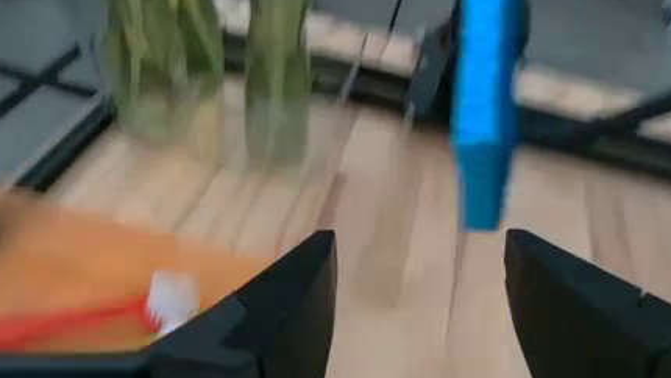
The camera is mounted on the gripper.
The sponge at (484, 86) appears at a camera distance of 0.143 m.
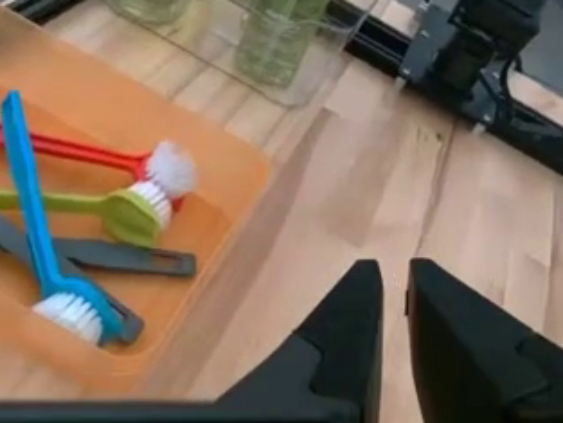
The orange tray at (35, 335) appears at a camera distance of 0.327 m.
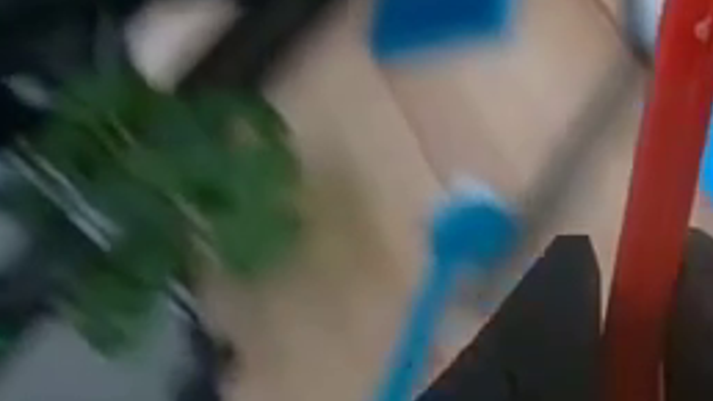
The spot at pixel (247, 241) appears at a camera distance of 0.515 m.
